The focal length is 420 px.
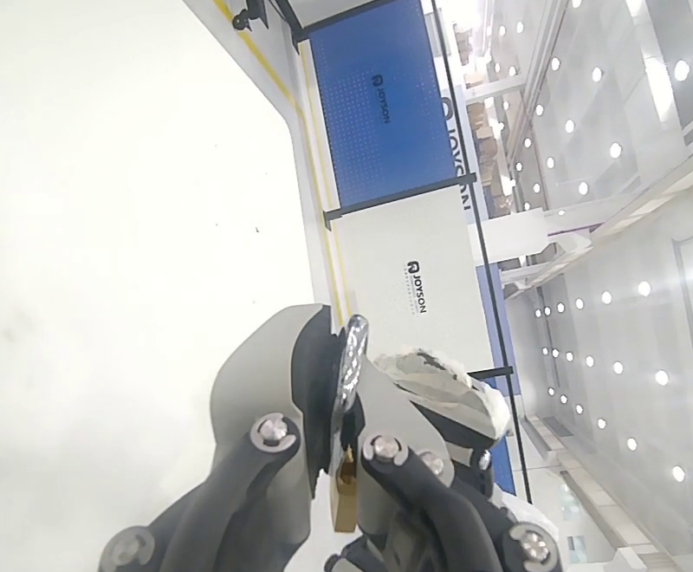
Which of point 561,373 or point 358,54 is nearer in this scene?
point 358,54

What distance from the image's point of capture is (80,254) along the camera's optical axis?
0.896 ft

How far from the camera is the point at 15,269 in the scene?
225 mm

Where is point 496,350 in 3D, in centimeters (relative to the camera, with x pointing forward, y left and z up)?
(320.0, -117.3, -50.0)

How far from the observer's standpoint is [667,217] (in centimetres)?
455.9

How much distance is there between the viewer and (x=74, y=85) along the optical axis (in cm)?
30.0

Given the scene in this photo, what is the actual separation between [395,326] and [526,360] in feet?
15.581

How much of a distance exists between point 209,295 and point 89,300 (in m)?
0.151

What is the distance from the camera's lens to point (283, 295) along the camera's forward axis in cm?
61.3

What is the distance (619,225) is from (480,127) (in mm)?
2675

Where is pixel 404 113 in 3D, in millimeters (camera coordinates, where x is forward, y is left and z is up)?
(3447, -451, 1344)

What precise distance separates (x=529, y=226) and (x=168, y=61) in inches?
242.90

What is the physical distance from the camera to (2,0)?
0.252m

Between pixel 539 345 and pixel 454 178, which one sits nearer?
pixel 454 178

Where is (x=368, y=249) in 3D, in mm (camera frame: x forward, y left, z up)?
(3483, -181, 295)

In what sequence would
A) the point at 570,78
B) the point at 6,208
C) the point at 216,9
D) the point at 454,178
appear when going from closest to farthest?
1. the point at 6,208
2. the point at 216,9
3. the point at 454,178
4. the point at 570,78

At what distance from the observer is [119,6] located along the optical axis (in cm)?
36.8

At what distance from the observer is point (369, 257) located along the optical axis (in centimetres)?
347.3

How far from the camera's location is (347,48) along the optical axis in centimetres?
358.1

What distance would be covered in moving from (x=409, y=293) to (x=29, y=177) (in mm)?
3188

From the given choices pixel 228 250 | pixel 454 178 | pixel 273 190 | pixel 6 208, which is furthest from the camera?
pixel 454 178

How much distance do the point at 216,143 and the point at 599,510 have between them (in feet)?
22.868

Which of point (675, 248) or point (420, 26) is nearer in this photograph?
point (420, 26)
